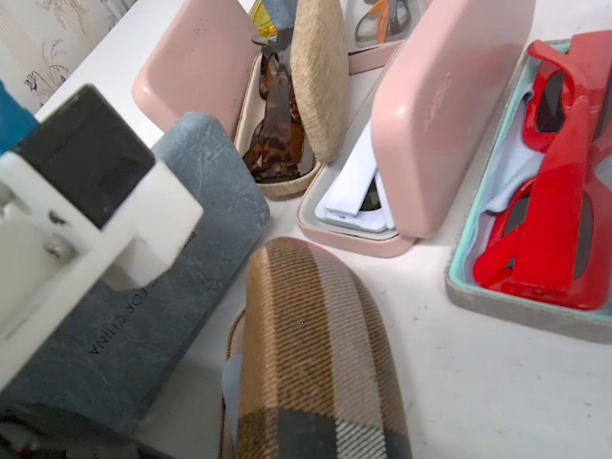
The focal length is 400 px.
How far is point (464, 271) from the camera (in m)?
0.171
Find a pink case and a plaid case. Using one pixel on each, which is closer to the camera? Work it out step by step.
Pink case: at (194, 76), depth ≈ 27.0 cm
Plaid case: at (324, 438), depth ≈ 9.4 cm
Compare the depths: 9.4 < 27.0
Closer: plaid case
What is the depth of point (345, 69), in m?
0.236
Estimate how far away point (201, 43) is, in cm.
28.1
